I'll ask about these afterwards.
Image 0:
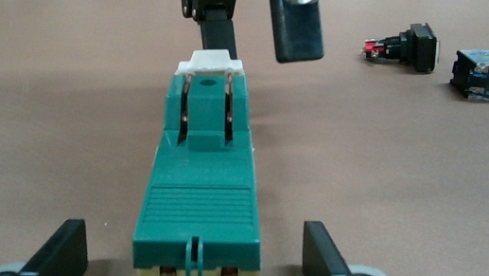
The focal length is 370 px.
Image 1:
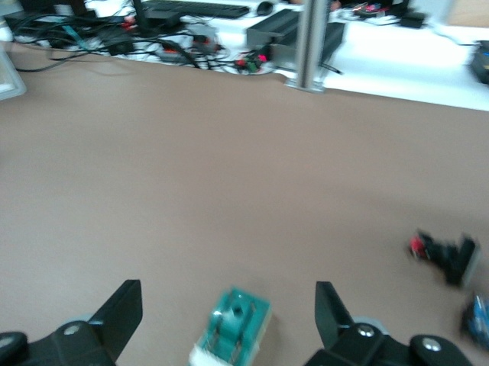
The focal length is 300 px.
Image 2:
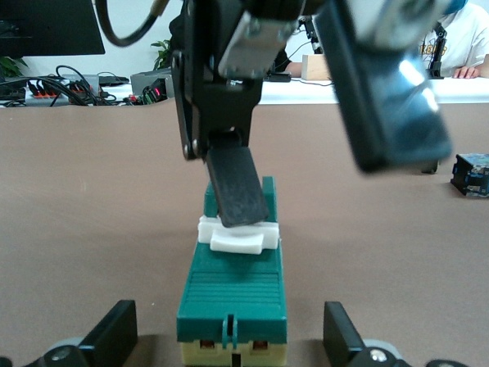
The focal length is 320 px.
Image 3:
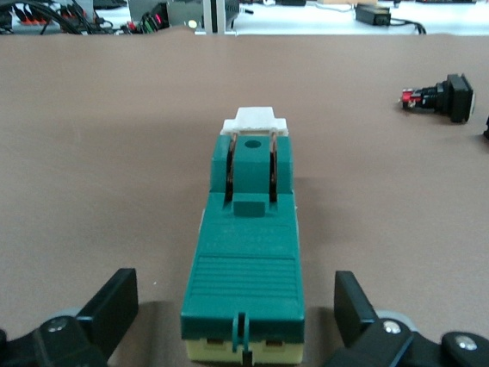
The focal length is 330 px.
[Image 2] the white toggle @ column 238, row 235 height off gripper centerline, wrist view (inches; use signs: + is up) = 1.8
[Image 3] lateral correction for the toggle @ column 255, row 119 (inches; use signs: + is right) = 0.3
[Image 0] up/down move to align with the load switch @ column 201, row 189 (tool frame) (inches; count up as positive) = 1.2
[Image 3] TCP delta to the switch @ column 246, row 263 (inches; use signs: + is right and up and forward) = [0.2, 1.0, -1.1]
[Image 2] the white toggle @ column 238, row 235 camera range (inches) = 6.2
